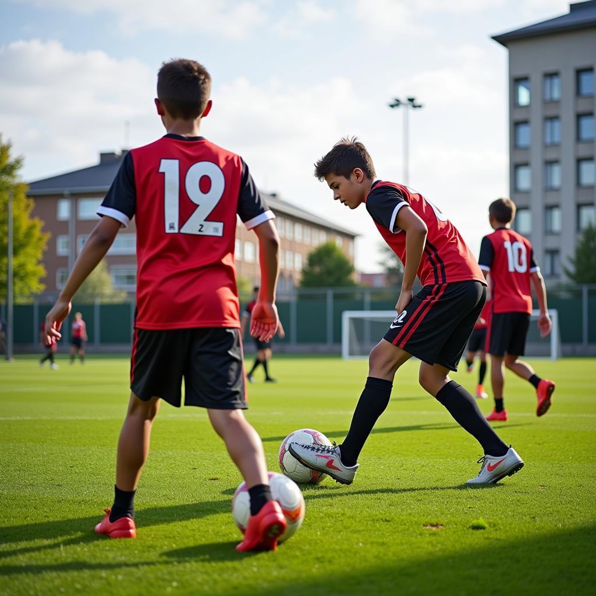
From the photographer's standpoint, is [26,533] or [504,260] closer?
[26,533]

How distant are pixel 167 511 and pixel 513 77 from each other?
57927mm

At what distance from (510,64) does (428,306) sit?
56771 mm

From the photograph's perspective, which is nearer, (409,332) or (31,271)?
(409,332)

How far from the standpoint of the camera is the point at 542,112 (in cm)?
5591

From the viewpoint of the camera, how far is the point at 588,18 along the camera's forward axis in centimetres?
5422

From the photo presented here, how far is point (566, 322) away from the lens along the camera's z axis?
35.7 meters

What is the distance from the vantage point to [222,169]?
138 inches

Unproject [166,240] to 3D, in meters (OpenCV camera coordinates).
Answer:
(-0.59, -0.26, 3.41)

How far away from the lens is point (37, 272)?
40125mm

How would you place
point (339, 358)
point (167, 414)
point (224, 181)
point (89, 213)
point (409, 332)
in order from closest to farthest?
point (224, 181) → point (409, 332) → point (167, 414) → point (339, 358) → point (89, 213)

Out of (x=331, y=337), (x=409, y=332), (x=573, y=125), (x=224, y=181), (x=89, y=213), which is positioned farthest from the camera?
(x=89, y=213)

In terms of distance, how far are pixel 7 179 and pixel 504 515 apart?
39.9 meters

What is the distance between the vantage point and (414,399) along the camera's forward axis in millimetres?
12102

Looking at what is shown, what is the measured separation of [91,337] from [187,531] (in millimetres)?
40822

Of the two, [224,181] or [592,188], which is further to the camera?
[592,188]

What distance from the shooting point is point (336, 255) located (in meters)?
62.5

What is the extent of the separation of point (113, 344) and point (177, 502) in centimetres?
3945

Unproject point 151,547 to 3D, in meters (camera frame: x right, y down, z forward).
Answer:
(-0.66, 1.12, 3.39)

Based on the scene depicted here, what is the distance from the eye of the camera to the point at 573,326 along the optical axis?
35438mm

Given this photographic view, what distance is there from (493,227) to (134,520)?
5.55 meters

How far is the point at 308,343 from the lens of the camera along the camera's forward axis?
40.2m

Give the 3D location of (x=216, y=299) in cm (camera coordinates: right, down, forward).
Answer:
(-37, 1, 338)
